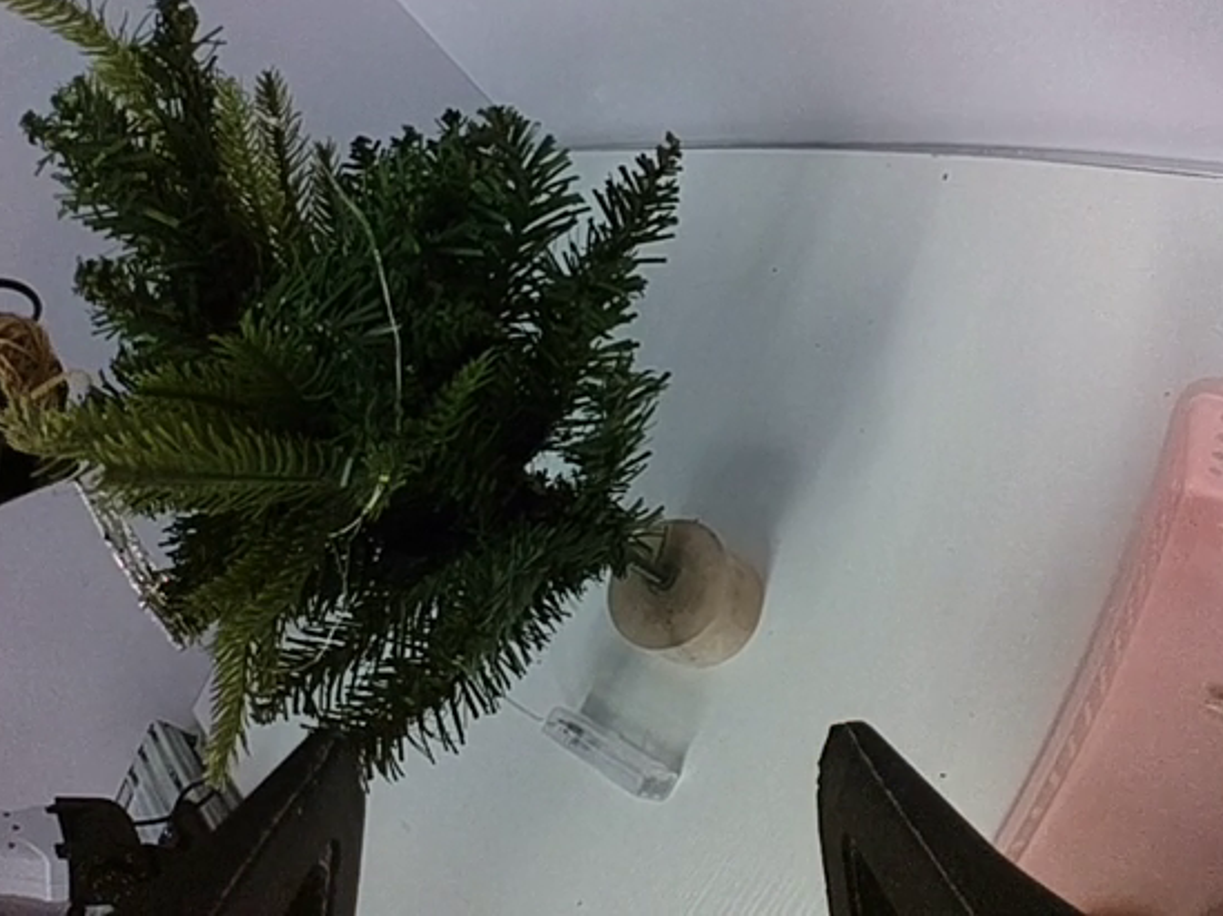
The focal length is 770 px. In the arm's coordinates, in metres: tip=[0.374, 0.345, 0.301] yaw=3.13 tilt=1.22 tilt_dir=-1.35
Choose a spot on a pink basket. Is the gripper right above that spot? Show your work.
Pink basket: pixel (1132, 821)
Where the gripper would land: (941, 836)
Error right in the picture ~ 0.090 m
Error up in the picture ~ -0.018 m
Picture right, in the arm's axes = (cos(yaw), sin(yaw)) = (cos(3.13), sin(3.13)) = (-1.000, 0.012)
Picture up, in the arm's axes = (-sin(yaw), cos(yaw)) = (-0.012, -1.000)
Move = error right * picture right + error up * picture up = 0.090 * (-1.000, 0.012) + (-0.018) * (-0.012, -1.000) = (-0.090, 0.019) m
New position = tip + move = (0.374, 0.345) + (-0.090, 0.019) = (0.284, 0.364) m
Length of the move = sqrt((-0.090)**2 + 0.019**2) = 0.092 m
Lined up (within 0.02 m)? 0.092 >= 0.02, so no
